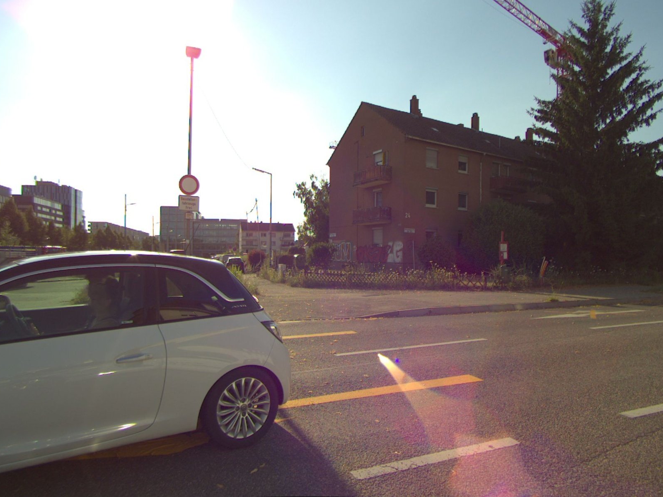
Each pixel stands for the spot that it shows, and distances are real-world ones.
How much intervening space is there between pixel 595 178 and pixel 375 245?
1519cm

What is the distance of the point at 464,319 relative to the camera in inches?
363

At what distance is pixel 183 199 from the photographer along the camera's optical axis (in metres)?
11.8

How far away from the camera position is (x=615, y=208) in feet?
86.6

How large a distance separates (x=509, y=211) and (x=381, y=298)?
18.2 metres

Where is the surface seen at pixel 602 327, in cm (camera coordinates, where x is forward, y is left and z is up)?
(847, -542, -153)

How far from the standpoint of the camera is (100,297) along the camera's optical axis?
289cm

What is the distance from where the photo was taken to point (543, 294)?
44.2 ft

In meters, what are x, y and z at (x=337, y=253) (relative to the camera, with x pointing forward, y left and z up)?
(34.74, -0.50, -0.41)

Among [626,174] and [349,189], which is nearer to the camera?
[626,174]

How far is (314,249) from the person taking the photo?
2826cm

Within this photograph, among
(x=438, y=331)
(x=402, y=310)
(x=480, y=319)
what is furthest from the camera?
(x=402, y=310)

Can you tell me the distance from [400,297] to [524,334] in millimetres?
4763

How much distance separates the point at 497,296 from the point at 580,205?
52.5 ft

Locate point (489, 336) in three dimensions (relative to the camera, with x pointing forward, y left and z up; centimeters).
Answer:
(742, -281, -150)

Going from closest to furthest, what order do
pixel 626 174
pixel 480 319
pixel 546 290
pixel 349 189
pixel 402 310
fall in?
pixel 480 319 < pixel 402 310 < pixel 546 290 < pixel 626 174 < pixel 349 189

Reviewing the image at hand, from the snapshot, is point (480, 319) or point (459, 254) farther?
point (459, 254)

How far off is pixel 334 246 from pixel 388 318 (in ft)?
62.9

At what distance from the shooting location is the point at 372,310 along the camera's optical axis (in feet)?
32.9

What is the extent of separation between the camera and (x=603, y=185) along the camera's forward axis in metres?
27.5

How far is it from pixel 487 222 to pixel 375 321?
2058 centimetres

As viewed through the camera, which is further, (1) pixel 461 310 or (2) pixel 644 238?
(2) pixel 644 238

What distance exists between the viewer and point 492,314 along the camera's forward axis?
33.3 feet
